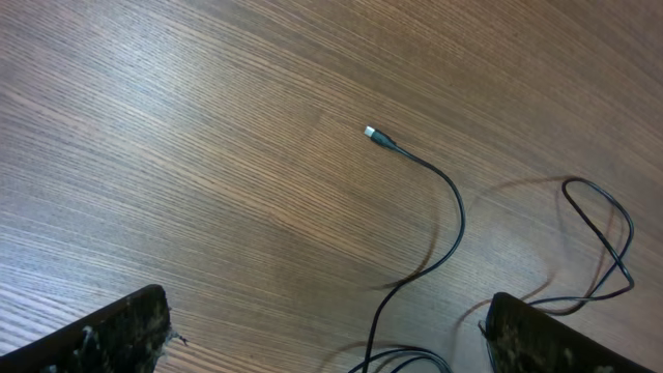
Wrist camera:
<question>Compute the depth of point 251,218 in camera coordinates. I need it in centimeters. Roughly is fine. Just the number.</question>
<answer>27</answer>
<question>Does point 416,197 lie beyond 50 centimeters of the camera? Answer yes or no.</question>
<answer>No.</answer>
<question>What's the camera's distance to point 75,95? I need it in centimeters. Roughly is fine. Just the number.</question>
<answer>24</answer>
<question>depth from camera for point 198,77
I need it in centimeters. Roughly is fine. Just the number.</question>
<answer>25</answer>
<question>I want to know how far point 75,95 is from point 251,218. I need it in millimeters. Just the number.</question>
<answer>152</answer>
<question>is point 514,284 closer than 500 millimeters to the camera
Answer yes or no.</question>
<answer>Yes.</answer>
